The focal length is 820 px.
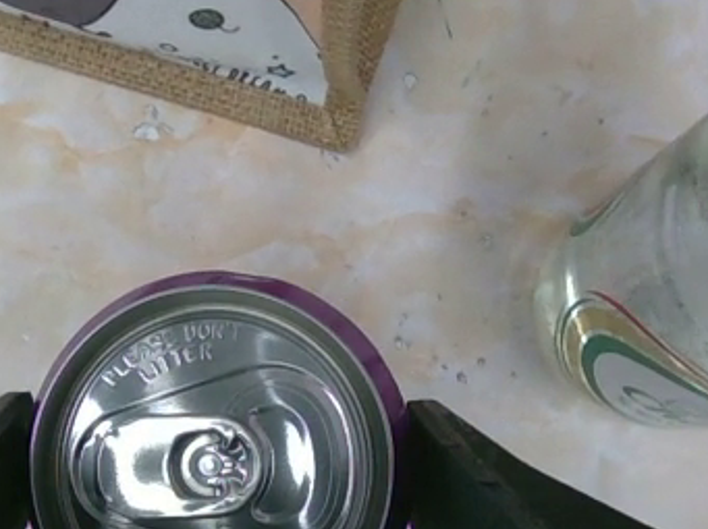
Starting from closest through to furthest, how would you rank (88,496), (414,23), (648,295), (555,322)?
(88,496)
(648,295)
(555,322)
(414,23)

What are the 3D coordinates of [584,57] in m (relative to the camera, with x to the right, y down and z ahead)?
(0.071, -0.065, 0.270)

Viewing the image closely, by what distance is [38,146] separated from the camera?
248 millimetres

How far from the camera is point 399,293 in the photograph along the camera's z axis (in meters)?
0.248

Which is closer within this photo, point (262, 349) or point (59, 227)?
point (262, 349)

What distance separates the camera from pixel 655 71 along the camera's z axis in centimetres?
27.1

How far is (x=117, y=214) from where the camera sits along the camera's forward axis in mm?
245

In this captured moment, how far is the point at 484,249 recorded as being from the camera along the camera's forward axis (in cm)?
25.3

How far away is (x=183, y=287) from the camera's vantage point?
12.6 cm

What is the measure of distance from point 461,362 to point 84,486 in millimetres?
146

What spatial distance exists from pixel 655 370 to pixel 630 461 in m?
0.078

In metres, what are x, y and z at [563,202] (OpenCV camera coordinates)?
(0.063, -0.019, 0.259)

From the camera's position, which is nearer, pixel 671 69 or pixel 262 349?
pixel 262 349

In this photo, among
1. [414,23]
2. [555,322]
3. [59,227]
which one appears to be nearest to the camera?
[555,322]

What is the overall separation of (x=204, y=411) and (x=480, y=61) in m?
0.181

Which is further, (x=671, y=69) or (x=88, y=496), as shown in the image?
(x=671, y=69)

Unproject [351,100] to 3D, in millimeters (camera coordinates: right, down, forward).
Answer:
(-1, -48, 244)

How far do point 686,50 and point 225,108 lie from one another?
146 mm

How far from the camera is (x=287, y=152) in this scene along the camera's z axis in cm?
25.5

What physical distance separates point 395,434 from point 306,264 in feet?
0.408

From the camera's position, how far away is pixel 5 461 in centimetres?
12.0

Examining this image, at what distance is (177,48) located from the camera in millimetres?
238

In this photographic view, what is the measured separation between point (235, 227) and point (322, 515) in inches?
5.52
